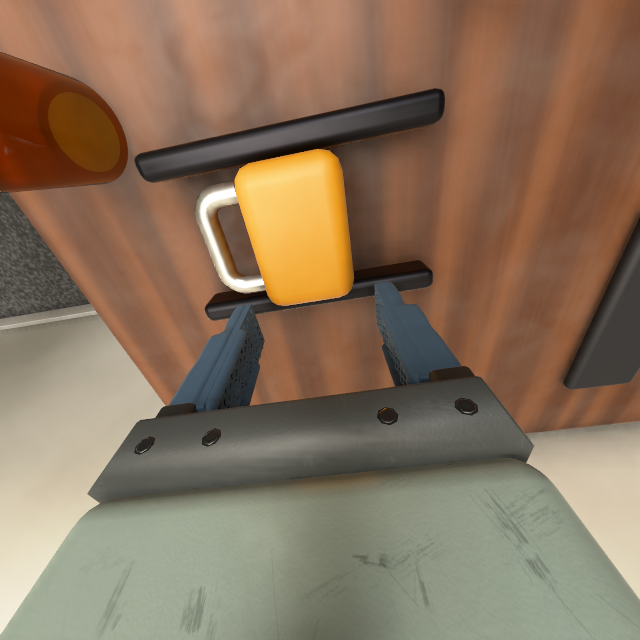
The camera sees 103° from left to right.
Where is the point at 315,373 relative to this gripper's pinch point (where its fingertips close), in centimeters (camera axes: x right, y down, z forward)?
(-0.2, 5.8, 10.1)

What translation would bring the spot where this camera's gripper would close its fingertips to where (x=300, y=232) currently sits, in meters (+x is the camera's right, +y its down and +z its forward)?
(-0.007, -0.039, -0.031)

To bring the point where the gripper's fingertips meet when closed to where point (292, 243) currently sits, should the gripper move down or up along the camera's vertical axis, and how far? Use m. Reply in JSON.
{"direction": "up", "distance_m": 0.034}

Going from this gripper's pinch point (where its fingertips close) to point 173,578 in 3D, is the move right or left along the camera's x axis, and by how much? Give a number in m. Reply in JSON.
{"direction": "left", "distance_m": 0.021}

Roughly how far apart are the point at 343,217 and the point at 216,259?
3.08 inches

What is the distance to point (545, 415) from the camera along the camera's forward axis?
0.291 m

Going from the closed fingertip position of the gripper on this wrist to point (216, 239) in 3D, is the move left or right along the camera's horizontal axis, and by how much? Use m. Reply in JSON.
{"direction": "left", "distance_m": 0.056}

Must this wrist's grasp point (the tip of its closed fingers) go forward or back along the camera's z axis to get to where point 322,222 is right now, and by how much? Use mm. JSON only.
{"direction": "back", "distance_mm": 34}

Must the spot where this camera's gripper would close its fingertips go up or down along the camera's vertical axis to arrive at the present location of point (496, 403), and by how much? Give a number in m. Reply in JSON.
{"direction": "down", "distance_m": 0.022}

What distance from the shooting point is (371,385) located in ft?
0.866

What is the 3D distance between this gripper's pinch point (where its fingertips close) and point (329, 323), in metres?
0.071

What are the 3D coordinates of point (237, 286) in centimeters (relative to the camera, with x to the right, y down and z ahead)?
(-5.2, -2.1, 15.8)

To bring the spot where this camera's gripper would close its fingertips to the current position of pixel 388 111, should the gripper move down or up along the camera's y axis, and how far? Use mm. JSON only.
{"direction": "up", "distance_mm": 95}

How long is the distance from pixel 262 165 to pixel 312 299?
0.069m

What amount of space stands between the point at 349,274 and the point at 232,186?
0.076 meters

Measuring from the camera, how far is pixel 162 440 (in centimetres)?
6.4

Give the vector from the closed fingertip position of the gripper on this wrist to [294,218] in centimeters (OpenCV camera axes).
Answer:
(-1.0, -4.4, -3.5)

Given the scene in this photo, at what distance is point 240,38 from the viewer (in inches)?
5.15

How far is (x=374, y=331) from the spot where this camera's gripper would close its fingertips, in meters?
0.092

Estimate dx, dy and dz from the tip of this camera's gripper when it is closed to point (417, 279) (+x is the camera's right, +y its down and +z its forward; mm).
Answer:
(66, -23, 11)
